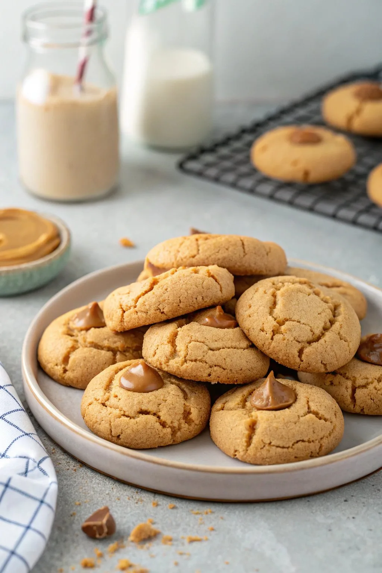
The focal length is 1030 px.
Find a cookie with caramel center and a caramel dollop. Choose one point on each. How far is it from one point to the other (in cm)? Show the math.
Cookie with caramel center: pixel (275, 424), depth ≈ 45.4 cm
Caramel dollop: pixel (272, 395), depth ≈ 46.3 cm
Gap in the image plane ≈ 1.2 cm
Depth gap = 46.3 − 45.4 = 0.9 cm
Distance = √(gap in the image plane² + depth gap²) = √(1.2² + 0.9²) = 1.5 cm
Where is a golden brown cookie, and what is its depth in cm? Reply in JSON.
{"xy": [218, 254], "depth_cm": 50.6}
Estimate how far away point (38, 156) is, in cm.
71.1
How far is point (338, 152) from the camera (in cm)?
71.7
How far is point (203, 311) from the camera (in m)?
0.492
